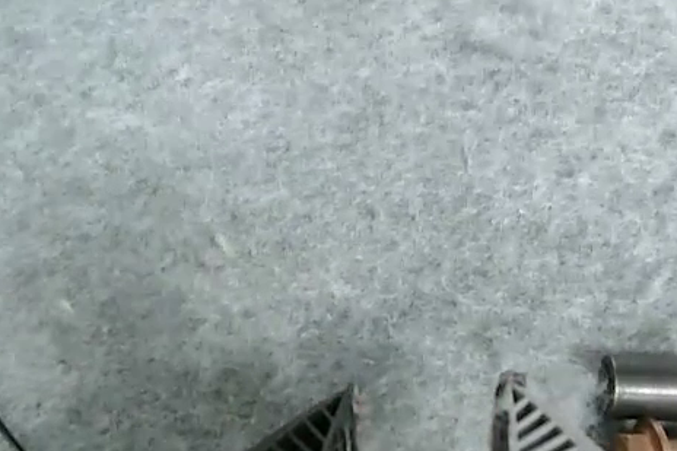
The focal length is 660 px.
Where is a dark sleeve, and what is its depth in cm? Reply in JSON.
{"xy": [673, 386], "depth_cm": 16.8}
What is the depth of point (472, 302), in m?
0.196
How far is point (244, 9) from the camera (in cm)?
26.4
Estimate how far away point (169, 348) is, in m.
0.195
